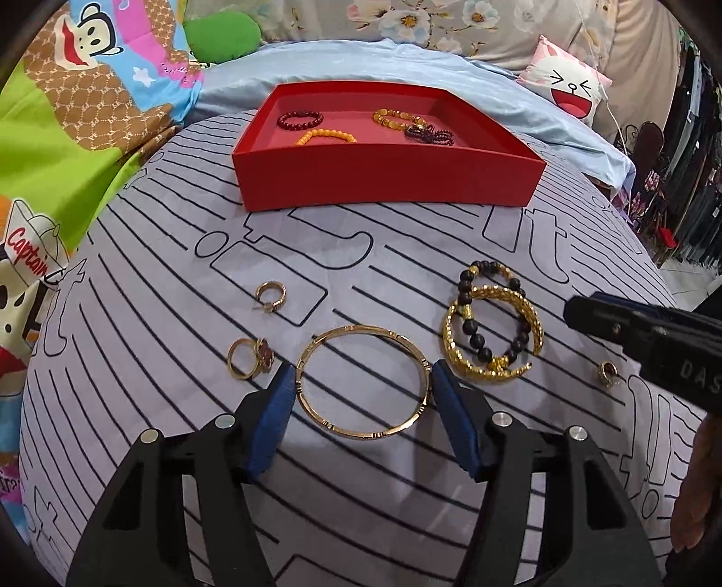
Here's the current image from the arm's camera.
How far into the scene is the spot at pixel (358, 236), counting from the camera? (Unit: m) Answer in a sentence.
The z-distance from the camera to the spot at pixel (358, 236) is 0.178 m.

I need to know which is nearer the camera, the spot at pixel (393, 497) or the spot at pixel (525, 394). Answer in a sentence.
Of the two, the spot at pixel (393, 497) and the spot at pixel (525, 394), the one nearest the camera is the spot at pixel (393, 497).

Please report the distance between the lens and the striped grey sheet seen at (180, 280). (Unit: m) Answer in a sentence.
The z-distance from the camera to the striped grey sheet seen at (180, 280) is 0.149 m.

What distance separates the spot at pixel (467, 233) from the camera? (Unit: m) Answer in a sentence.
Relative to the camera, the spot at pixel (467, 233) sits at a depth of 0.187 m.

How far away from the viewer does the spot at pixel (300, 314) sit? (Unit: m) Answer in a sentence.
Seen from the camera, the spot at pixel (300, 314) lies at a depth of 0.143 m.

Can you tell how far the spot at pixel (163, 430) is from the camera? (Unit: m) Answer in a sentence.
The spot at pixel (163, 430) has a depth from the camera of 0.098 m.

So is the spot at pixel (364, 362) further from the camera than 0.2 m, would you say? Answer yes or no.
No.

